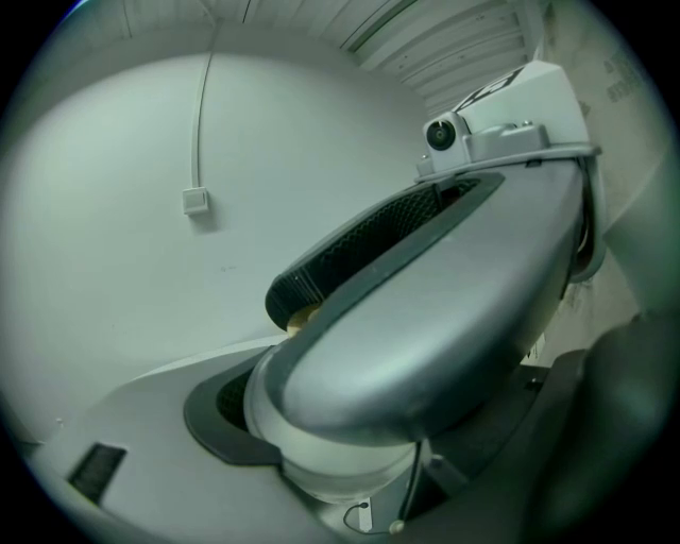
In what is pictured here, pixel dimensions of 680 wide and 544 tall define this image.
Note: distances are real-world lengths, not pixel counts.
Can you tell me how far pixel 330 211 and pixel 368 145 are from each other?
0.525m

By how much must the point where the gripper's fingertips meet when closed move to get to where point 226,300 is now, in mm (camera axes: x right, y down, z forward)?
(-452, 65, 436)

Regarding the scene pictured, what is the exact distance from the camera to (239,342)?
58.4cm

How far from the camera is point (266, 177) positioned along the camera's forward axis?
1.846 feet

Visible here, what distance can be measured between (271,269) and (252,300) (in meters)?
0.150

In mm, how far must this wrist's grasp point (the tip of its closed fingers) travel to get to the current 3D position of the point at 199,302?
667

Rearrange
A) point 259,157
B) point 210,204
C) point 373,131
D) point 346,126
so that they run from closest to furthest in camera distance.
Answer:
1. point 210,204
2. point 259,157
3. point 346,126
4. point 373,131

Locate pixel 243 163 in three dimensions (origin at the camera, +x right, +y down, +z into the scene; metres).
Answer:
(-0.378, -0.419, 0.503)

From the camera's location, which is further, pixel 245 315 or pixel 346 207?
pixel 346 207

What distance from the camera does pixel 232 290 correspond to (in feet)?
1.817

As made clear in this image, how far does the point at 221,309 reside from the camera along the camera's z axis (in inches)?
21.15

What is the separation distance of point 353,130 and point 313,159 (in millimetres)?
362

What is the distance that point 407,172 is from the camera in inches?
41.40

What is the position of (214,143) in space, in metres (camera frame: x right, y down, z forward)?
(-0.485, -0.485, 0.422)

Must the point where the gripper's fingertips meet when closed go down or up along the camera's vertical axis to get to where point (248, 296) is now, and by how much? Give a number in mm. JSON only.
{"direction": "down", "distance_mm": 56}

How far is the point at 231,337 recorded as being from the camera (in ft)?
1.850

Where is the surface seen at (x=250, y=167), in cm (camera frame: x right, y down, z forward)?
(-35.6, -40.6, 52.0)

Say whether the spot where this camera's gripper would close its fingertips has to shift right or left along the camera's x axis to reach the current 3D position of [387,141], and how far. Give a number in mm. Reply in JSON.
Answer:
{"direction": "right", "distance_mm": 313}

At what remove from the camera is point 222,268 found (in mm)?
526

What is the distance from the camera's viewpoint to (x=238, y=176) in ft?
1.653

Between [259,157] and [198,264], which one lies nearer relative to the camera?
[198,264]

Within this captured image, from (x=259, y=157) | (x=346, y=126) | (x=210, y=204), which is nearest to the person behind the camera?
(x=210, y=204)

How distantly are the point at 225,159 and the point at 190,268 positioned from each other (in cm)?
43.0

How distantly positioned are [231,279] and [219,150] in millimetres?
512

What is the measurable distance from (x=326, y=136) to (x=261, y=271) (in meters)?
0.729

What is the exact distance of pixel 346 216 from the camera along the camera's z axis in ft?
2.624

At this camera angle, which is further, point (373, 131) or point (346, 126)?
point (373, 131)
